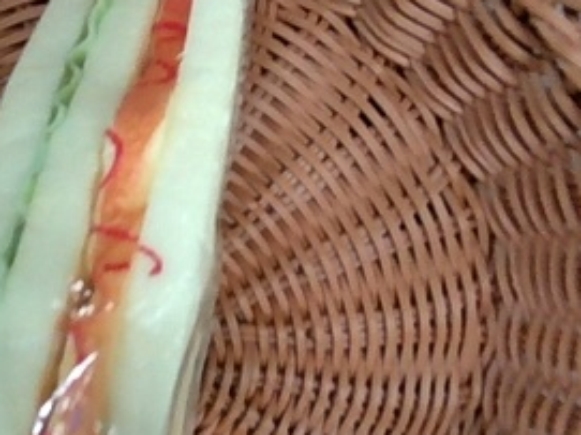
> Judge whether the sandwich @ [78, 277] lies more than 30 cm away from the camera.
no
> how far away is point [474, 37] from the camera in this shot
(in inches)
around 8.0 in
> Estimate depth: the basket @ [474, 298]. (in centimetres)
around 24.2 cm
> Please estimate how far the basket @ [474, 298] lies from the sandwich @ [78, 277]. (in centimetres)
around 13.0 cm
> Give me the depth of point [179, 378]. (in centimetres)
around 14.6 cm
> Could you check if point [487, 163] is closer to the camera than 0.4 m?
yes
